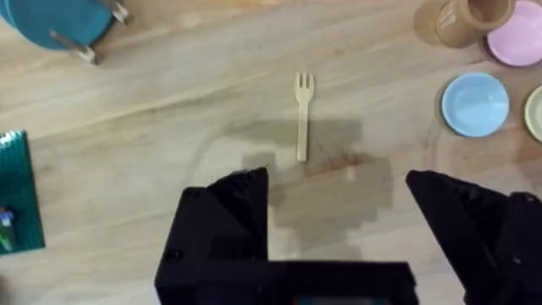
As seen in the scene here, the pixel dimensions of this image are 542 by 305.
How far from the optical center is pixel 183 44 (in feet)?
1.340

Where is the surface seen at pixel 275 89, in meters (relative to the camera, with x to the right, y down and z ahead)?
(0.009, -0.086, 0.402)

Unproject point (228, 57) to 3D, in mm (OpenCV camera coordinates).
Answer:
(-53, -129, 405)

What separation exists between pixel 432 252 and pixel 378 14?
0.310 m

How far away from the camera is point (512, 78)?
38.8 centimetres

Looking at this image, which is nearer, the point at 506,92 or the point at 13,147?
the point at 506,92

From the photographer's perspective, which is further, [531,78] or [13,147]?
[13,147]

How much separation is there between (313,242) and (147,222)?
0.722 feet

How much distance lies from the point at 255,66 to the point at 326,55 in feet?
0.306

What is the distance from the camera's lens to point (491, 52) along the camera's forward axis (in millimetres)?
389

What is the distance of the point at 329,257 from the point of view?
1.304 ft

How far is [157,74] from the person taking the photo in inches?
16.14

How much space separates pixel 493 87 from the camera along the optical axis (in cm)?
38.1

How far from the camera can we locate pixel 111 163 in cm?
41.2

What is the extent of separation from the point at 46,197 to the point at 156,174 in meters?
0.154

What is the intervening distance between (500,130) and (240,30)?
35.4 centimetres

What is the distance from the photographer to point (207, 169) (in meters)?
0.406

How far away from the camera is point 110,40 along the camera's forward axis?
0.413 metres

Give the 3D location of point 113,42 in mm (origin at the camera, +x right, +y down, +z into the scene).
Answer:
(-208, -151, 413)

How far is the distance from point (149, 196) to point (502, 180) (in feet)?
1.488
